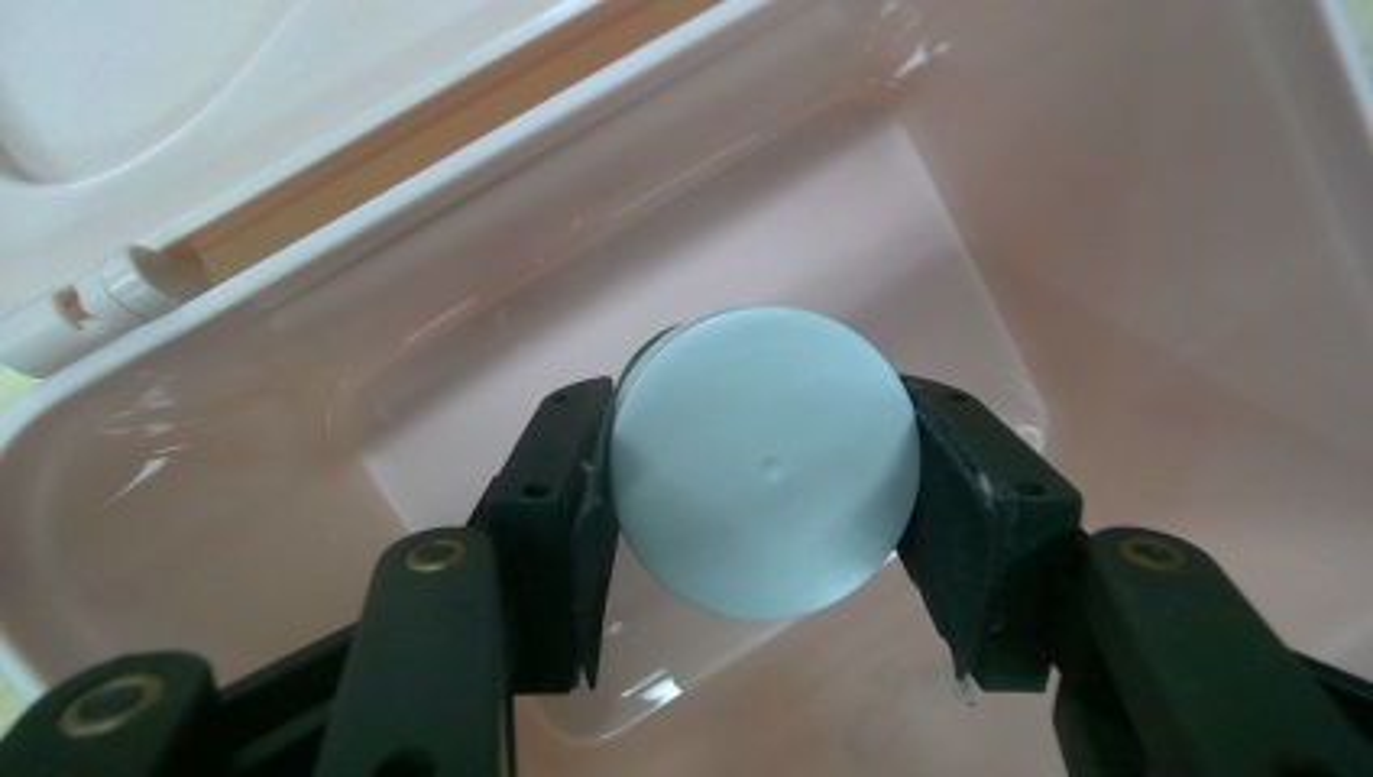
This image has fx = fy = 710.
**Question:** How wide does the pale blue-white lid seen at (762,461) measure? Reply in plain English.
**Answer:** The span of the pale blue-white lid seen at (762,461) from edge to edge is 1.6 inches.

**Question:** Give me the depth of the pale blue-white lid seen at (762,461). Reply in plain English.
**Answer:** The pale blue-white lid seen at (762,461) has a depth from the camera of 3.5 inches.

